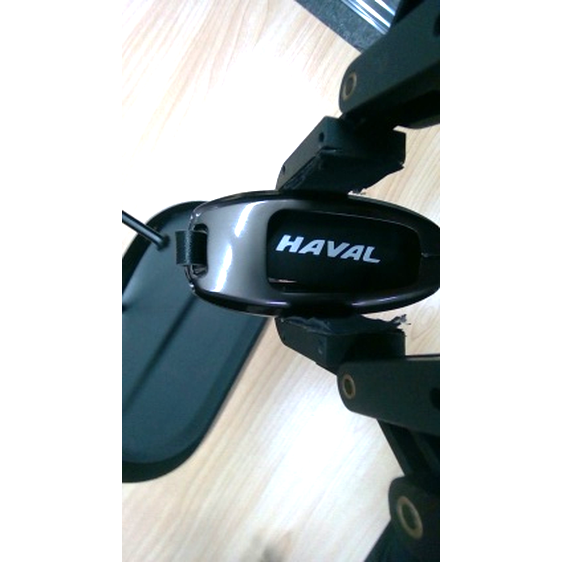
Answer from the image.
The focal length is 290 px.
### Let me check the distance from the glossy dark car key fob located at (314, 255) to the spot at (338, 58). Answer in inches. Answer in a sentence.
The segment joining the glossy dark car key fob located at (314, 255) and the spot at (338, 58) has a length of 13.1 inches.

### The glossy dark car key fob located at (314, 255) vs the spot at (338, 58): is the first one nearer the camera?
Yep.

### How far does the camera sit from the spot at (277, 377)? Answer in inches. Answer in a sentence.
From the lens, the spot at (277, 377) is about 12.8 inches away.

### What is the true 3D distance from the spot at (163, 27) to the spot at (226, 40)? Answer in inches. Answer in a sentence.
The real-world distance between the spot at (163, 27) and the spot at (226, 40) is approximately 2.5 inches.

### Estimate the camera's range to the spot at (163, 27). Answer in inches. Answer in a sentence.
The depth at the spot at (163, 27) is 11.7 inches.

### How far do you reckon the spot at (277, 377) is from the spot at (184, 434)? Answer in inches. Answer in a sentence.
A string stretched from the spot at (277, 377) to the spot at (184, 434) would measure 4.7 inches.

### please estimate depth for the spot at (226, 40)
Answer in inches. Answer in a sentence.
Measured from the camera, the spot at (226, 40) is 12.0 inches away.

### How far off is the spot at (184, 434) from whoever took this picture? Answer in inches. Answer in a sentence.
Along the camera's viewing axis, the spot at (184, 434) is 12.5 inches out.

